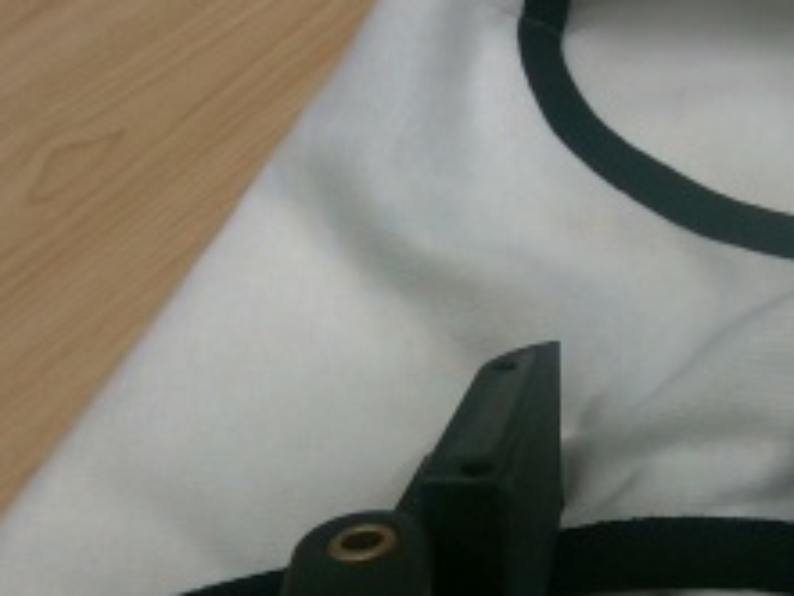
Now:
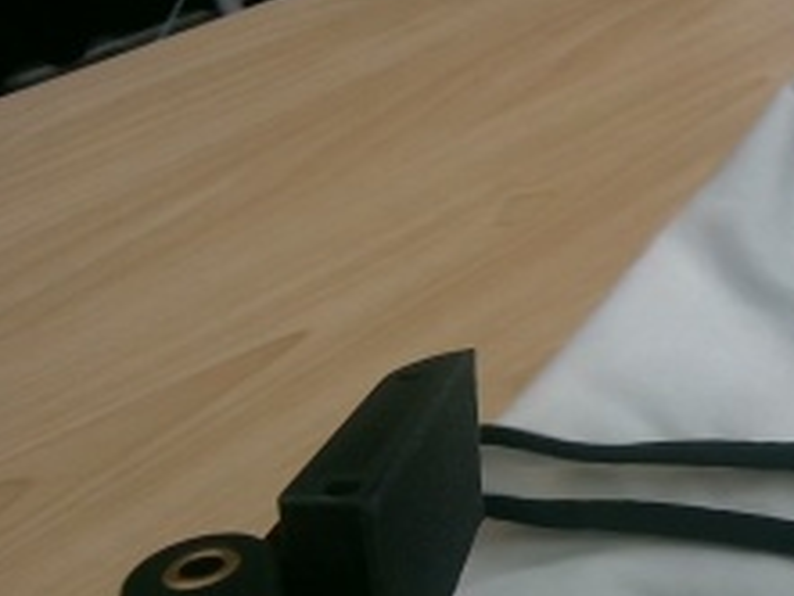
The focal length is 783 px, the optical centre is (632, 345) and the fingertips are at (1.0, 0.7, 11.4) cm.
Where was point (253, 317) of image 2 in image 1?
out of view
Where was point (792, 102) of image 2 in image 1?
out of view
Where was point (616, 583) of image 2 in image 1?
out of view
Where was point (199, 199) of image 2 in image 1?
out of view
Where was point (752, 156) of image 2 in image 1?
[381, 37]
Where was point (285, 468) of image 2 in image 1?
out of view
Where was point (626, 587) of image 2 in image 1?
out of view
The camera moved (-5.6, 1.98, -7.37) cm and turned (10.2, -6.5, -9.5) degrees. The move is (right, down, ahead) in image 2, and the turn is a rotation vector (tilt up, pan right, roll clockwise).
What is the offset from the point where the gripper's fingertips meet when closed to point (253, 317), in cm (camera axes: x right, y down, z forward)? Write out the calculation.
Match in image 1: out of view, so can't triangulate
Depth ≈ 21.8 cm
Right of the camera = (x - centre x) × depth / focal length = (253 - 632) × 21.8 / 783 = -10.6 cm
Down from the camera = (y - centre y) × depth / focal length = (317 - 345) × 21.8 / 783 = -0.8 cm
Offset = (right, down, depth) - fingertips = (-10.6, -0.8, 21.8) - (1.0, 0.7, 11.4) = (-11.6, -1.5, 10.4) cm
Would closing now pinch that exact spot? no
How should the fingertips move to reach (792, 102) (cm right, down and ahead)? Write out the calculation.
Match in image 1: out of view, so can't triangulate
Depth ≈ 25.6 cm
Right of the camera = (x - centre x) × depth / focal length = (792 - 632) × 25.6 / 783 = 5.2 cm
Down from the camera = (y - centre y) × depth / focal length = (102 - 345) × 25.6 / 783 = -7.9 cm
Offset = (right, down, depth) - fingertips = (5.2, -7.9, 25.6) - (1.0, 0.7, 11.4) = (4.2, -8.6, 14.2) cm
Would closing now pinch that exact spot? no
